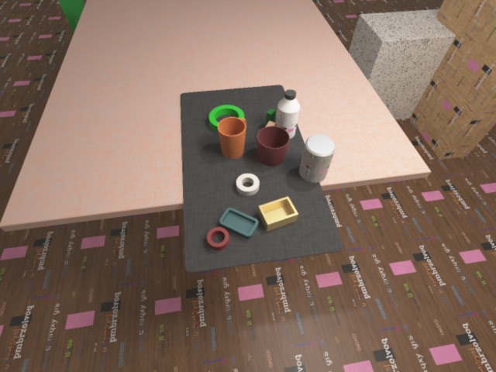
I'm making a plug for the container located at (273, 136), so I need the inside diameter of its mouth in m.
0.082

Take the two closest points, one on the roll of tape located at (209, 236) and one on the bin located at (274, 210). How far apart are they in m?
0.089

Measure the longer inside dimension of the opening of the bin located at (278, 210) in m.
0.068

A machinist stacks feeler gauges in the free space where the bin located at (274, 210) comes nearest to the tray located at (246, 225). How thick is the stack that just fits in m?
0.013

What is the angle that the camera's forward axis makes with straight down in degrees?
37

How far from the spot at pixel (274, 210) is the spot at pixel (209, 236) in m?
0.173

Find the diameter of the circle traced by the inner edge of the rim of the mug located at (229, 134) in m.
0.070

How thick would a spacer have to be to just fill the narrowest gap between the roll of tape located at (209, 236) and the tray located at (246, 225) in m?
0.008

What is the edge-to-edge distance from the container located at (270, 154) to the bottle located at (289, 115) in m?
0.039

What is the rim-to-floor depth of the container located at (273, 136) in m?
0.072

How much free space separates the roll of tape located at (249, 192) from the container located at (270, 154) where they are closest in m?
0.057

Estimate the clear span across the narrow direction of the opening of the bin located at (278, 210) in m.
0.044

